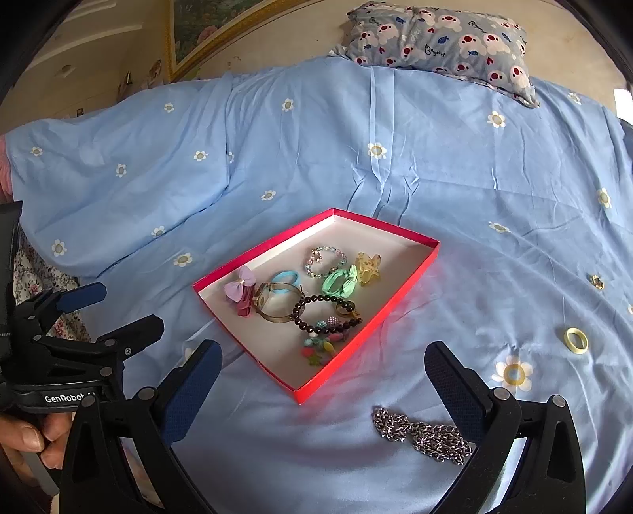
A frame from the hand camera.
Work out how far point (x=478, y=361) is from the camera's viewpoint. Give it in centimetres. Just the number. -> 18.3
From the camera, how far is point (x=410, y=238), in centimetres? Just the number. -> 35.9
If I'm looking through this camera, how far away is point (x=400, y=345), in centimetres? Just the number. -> 21.8
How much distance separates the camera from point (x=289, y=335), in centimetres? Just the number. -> 24.7
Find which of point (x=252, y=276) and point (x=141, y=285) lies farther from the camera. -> point (x=141, y=285)
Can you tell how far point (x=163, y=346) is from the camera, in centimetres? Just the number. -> 27.5
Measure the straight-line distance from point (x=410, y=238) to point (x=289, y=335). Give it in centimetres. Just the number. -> 23.6
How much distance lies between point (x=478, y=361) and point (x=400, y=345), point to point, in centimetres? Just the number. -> 8.1
